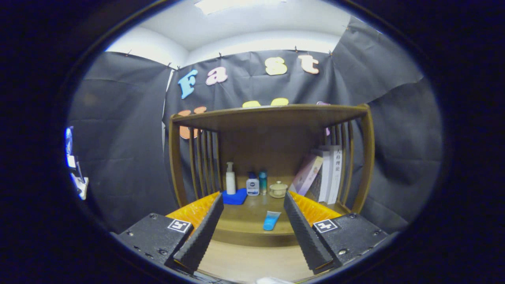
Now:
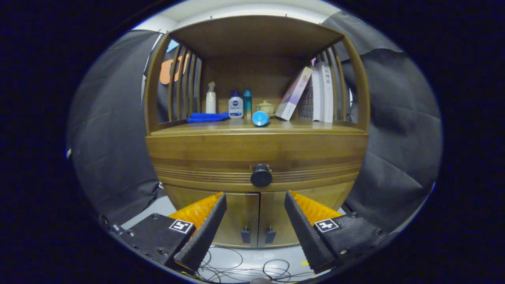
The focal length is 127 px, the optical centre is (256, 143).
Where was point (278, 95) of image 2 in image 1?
[291, 172]
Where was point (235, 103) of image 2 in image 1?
[252, 184]
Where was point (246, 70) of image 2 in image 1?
[261, 147]
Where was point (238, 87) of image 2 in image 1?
[254, 167]
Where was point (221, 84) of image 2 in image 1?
[238, 160]
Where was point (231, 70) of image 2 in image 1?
[247, 146]
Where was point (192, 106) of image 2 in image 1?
[214, 184]
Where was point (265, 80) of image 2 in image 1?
[280, 157]
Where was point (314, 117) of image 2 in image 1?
[319, 200]
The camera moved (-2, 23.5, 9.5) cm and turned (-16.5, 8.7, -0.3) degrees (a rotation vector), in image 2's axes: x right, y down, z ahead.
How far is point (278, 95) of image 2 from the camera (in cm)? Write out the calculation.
In image 1: (291, 172)
Lens distortion: too large to triangulate
Depth ≈ 53.2 cm
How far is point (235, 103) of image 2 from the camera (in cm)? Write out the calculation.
In image 1: (252, 184)
Lens distortion: too large to triangulate
Depth ≈ 49.5 cm
